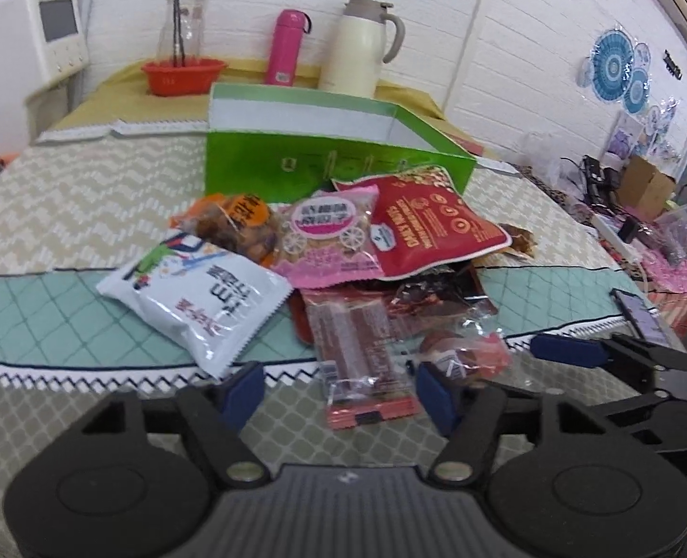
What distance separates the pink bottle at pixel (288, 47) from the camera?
Around 63.8 cm.
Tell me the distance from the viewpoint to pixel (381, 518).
The depth is 4.7 cm.
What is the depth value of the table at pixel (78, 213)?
Roughly 24.7 cm.
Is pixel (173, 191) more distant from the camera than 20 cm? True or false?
true
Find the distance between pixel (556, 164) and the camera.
It's roughly 91.5 cm from the lens.
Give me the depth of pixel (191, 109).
That's 50.3 cm.
